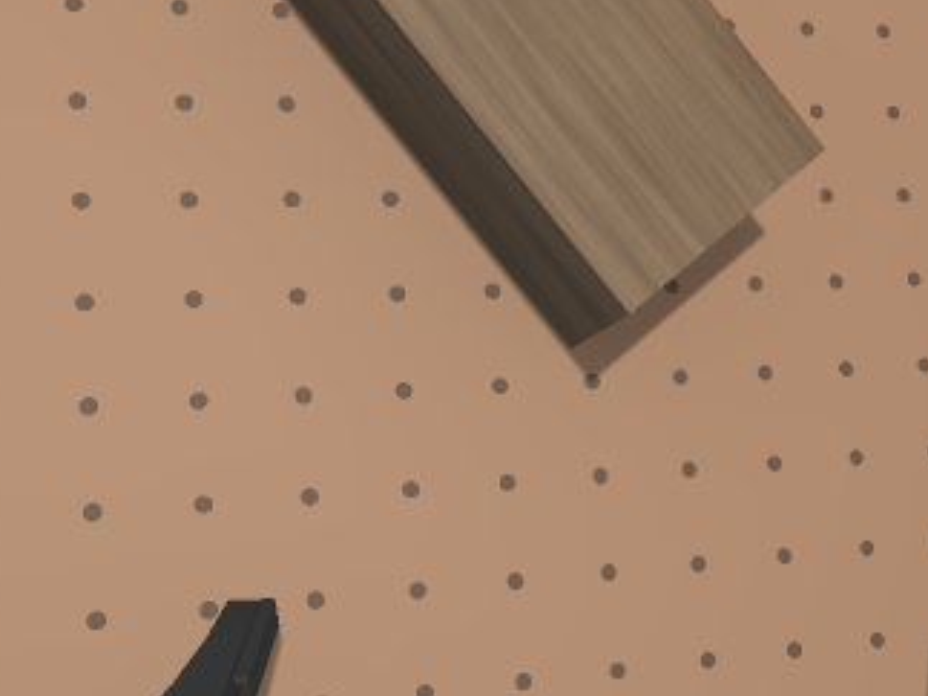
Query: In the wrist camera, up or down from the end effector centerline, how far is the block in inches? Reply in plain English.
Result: In the wrist camera image, the vertical offset of the block from the gripper's pointing line is 2.4 inches up.
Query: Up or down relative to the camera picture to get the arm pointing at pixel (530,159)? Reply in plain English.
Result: Judging by the wrist camera, the tool tip reaches alignment with pixel (530,159) by moving up.
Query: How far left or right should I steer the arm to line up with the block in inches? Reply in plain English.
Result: The horizontal offset in the image from the tool tip to the block is 0.8 inches to the left.
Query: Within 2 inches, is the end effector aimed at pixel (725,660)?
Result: Yes
